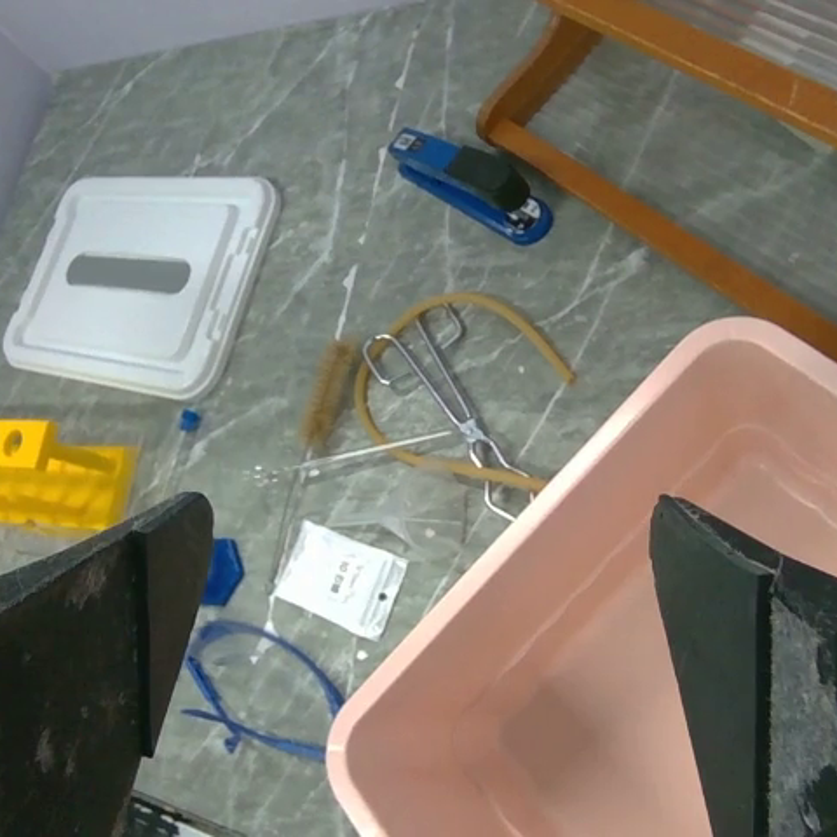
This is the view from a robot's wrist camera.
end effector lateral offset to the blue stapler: right 0.4 cm
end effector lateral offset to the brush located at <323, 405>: left 9.9 cm
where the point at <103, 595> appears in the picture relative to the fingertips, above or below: below
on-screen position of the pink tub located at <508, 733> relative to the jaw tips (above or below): below
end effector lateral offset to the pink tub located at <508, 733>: right 3.5 cm
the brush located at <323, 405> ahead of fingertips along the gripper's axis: 30.0 cm
